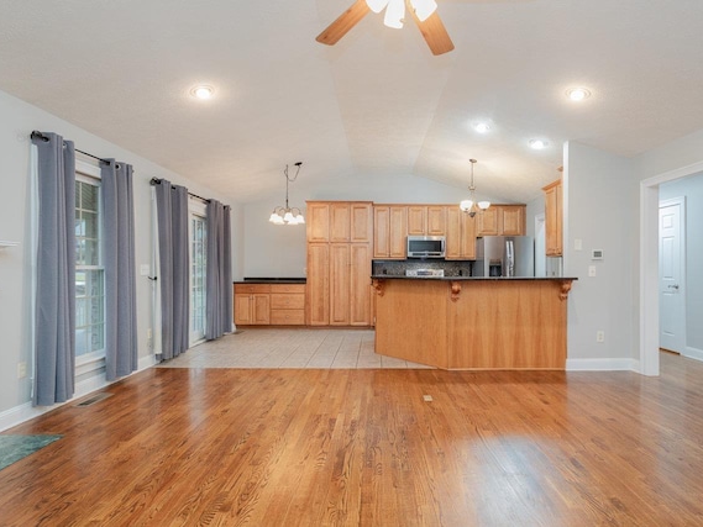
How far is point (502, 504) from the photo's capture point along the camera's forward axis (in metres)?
1.90

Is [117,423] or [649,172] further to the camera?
[649,172]

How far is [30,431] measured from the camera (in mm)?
2909

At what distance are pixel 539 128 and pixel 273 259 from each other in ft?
18.0

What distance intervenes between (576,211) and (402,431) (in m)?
3.20

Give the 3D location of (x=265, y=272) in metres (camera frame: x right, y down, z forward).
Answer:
(-1.73, 0.17, 8.25)

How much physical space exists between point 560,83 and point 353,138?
3.01m

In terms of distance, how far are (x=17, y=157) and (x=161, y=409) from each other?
2167mm

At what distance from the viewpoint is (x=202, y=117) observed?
13.4 ft

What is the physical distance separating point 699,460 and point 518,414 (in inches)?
43.2

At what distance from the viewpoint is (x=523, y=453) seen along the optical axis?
2412 millimetres

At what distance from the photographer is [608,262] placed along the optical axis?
14.5ft

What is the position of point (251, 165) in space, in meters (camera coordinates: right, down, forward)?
(-1.45, -1.42, 5.99)

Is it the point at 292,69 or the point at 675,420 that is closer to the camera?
the point at 675,420

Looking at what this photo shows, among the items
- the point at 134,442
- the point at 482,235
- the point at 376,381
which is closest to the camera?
the point at 134,442

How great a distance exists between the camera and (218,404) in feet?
11.3

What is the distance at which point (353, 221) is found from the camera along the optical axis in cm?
758

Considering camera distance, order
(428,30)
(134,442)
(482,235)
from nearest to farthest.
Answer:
(428,30)
(134,442)
(482,235)

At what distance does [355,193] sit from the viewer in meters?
8.03

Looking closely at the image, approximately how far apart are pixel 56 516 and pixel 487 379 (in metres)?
3.50

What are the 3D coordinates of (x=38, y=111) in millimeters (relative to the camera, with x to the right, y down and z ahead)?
(-2423, -1181, 3265)

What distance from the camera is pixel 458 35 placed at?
9.88 feet
